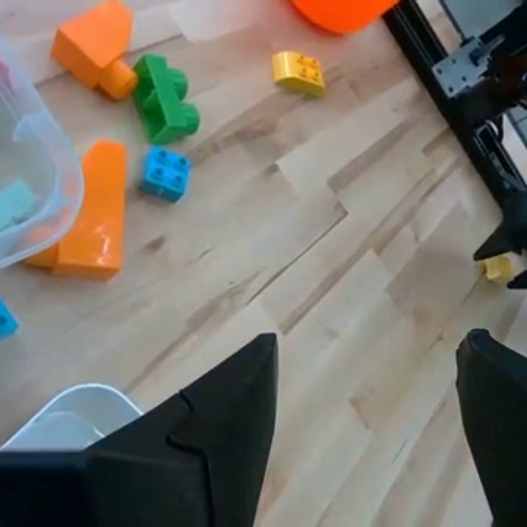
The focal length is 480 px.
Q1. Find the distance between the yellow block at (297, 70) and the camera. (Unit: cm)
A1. about 49.3 centimeters

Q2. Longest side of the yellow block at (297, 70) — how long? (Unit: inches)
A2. about 2.1 inches

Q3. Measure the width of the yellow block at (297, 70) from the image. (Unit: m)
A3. about 0.037 meters

